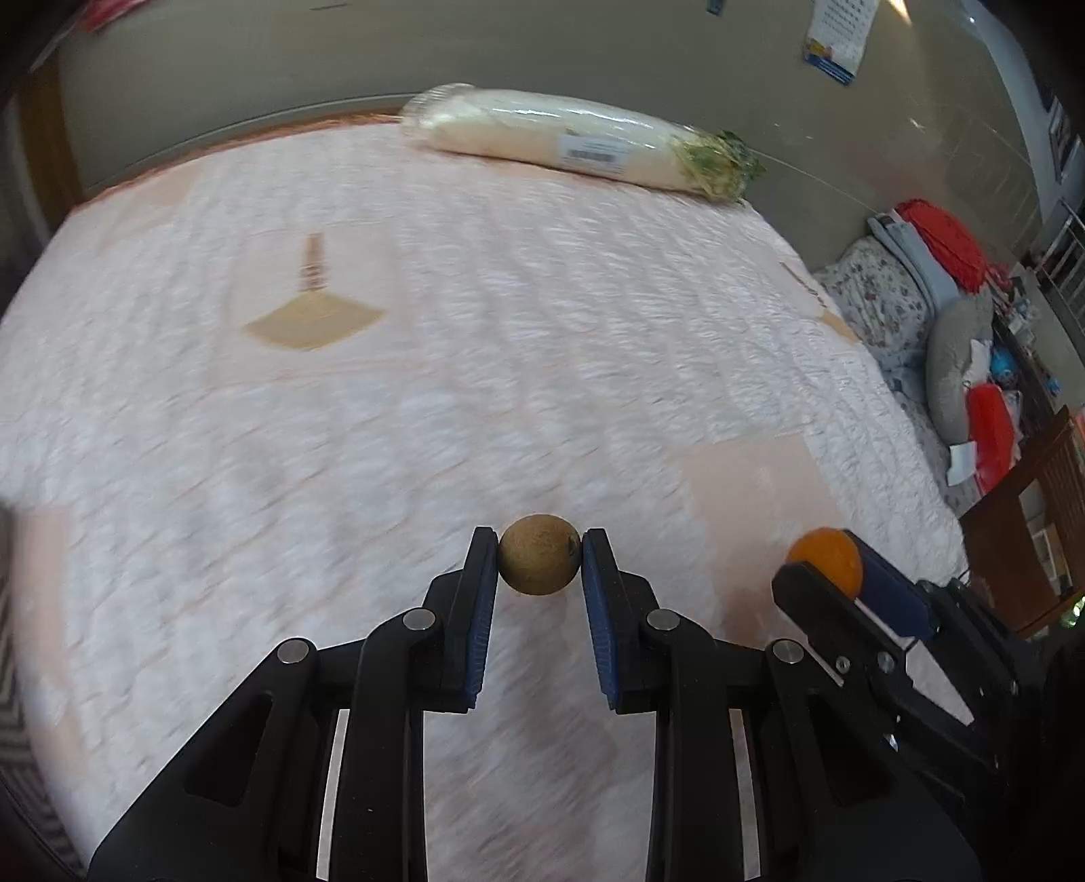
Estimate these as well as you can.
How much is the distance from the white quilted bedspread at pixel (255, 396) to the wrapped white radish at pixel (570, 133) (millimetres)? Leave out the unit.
294
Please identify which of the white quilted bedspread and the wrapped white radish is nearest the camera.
white quilted bedspread
